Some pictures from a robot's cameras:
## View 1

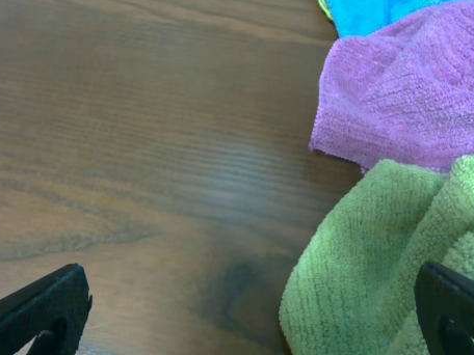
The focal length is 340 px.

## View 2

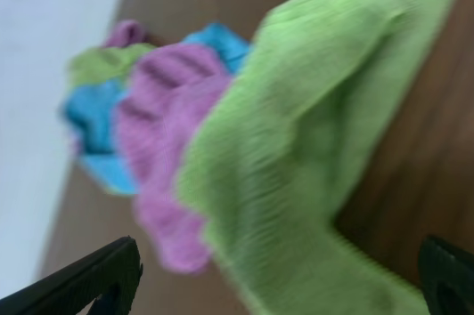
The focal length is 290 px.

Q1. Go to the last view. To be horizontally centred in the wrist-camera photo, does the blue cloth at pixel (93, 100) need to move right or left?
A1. right

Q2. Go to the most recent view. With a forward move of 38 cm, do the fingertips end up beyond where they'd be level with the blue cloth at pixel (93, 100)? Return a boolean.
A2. true

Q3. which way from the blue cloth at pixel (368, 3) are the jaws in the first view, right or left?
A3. left

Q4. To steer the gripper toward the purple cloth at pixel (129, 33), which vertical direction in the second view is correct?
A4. up

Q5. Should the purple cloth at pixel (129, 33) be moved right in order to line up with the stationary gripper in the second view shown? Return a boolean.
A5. true

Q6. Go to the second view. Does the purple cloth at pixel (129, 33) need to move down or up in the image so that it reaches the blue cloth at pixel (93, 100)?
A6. down

